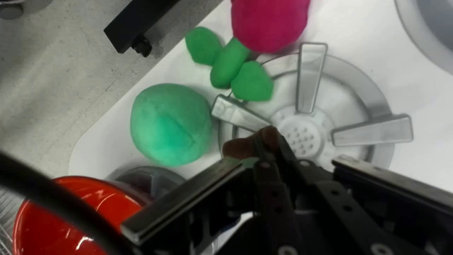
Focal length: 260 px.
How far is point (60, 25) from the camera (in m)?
0.828
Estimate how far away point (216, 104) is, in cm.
20.2
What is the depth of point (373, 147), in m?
0.188
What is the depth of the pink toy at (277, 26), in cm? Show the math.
Physical size ~ 4.9 cm
Edges: (232, 26), (305, 26)
Size in the image = 305 - 232 = 73 px
Depth = focal length * physical size / size in the image = 260 * 4.9 / 73 = 17.5 cm
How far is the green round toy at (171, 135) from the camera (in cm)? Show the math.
Physical size ~ 6.2 cm
Edges: (171, 83), (171, 166)
Size in the image = 166 - 83 = 83 px
Depth = focal length * physical size / size in the image = 260 * 6.2 / 83 = 19.4 cm
